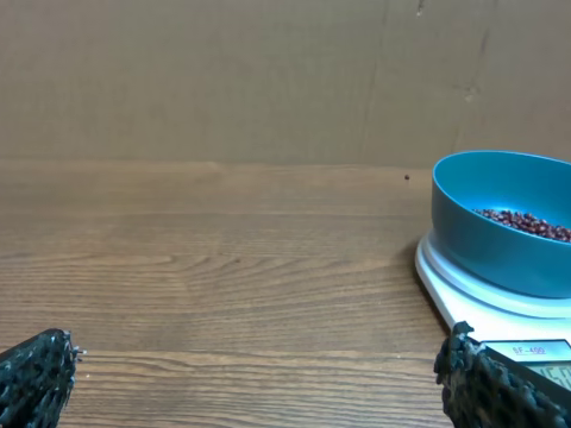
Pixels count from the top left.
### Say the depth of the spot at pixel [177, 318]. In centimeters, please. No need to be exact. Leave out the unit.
33

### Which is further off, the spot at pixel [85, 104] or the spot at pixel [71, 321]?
spot at pixel [85, 104]

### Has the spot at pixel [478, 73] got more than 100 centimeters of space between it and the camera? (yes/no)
no

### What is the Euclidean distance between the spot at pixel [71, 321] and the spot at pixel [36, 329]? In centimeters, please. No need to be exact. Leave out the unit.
3

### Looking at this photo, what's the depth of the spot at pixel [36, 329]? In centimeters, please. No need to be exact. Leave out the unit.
30

